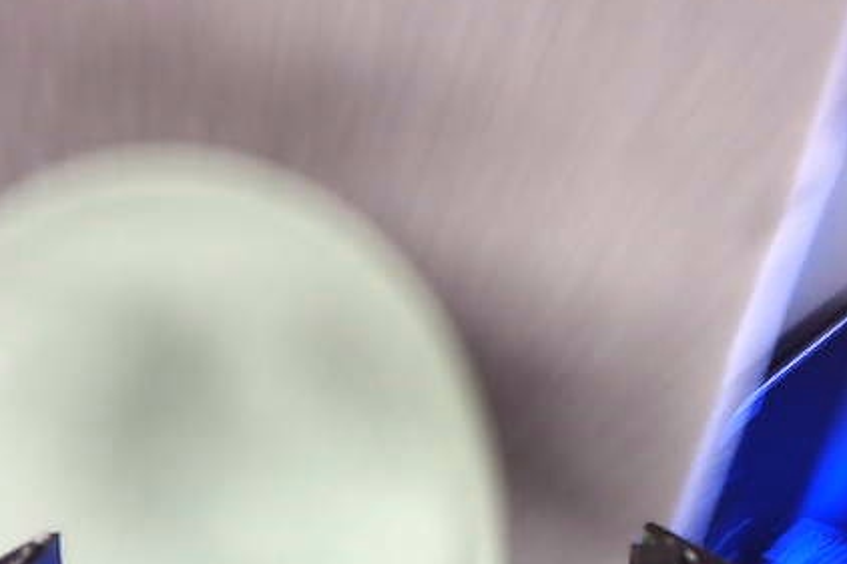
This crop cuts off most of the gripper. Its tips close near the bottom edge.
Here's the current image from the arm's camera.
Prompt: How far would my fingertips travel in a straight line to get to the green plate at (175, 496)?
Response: 14.9 centimetres

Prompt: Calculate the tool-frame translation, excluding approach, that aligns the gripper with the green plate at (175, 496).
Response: 5.3 centimetres left; 5.8 centimetres down

